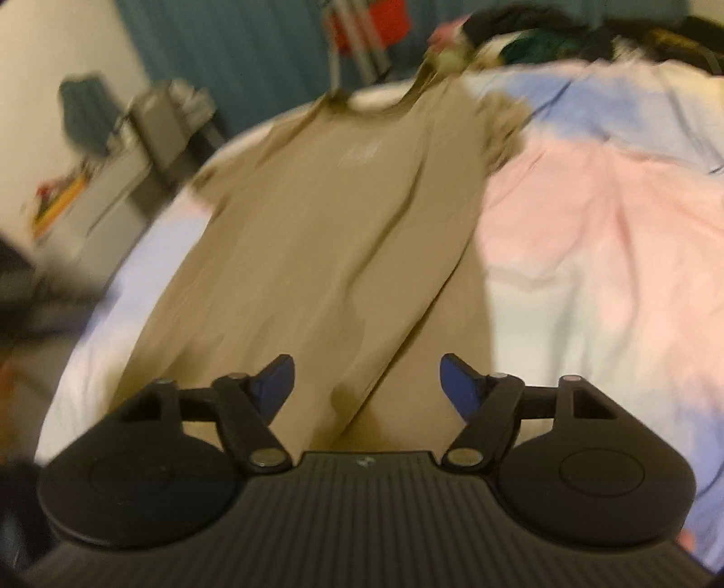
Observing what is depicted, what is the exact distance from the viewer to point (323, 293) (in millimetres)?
280

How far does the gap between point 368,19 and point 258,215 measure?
1.054m

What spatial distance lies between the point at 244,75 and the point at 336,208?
1644 millimetres

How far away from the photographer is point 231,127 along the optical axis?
1.717 meters

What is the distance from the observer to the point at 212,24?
123.8cm

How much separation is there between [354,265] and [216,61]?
1.819 meters

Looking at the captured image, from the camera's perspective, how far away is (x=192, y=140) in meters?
1.590

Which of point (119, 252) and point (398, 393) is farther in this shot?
point (119, 252)

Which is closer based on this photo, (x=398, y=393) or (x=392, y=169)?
(x=398, y=393)

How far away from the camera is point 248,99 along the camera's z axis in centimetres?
158.3

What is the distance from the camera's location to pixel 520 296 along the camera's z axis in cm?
23.0

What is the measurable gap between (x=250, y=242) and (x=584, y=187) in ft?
1.219

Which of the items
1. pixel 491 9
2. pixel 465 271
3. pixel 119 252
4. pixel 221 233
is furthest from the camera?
pixel 119 252

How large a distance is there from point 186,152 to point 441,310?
1.643 metres

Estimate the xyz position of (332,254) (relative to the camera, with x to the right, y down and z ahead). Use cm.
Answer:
(-3.1, -2.3, 30.7)

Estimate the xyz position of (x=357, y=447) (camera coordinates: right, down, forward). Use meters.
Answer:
(-0.005, 0.104, 0.192)

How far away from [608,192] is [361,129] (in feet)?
1.142

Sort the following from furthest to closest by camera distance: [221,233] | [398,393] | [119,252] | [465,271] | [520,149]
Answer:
[119,252], [221,233], [520,149], [465,271], [398,393]

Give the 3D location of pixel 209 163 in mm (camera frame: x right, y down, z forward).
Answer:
(-323, -241, 610)

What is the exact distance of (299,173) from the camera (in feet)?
1.434

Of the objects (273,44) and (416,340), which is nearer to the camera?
(416,340)

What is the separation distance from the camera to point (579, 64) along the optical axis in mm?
432

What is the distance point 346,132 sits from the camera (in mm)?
473
